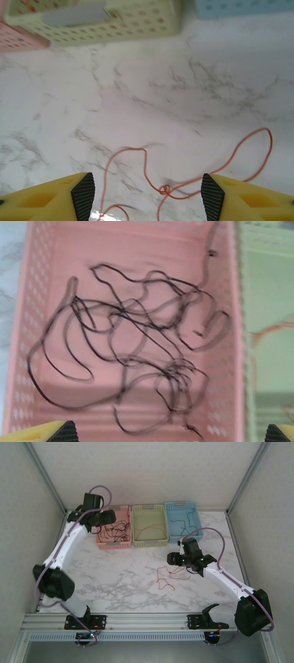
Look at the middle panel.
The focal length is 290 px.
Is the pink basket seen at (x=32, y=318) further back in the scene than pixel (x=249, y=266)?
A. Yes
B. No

B

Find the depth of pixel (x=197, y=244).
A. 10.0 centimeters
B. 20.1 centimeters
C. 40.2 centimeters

C

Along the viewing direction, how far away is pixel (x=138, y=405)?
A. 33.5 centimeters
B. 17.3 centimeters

A

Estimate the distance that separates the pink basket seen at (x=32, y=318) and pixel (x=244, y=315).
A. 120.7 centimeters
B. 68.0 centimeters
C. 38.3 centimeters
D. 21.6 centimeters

D

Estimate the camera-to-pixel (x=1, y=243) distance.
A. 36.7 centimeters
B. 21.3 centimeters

A

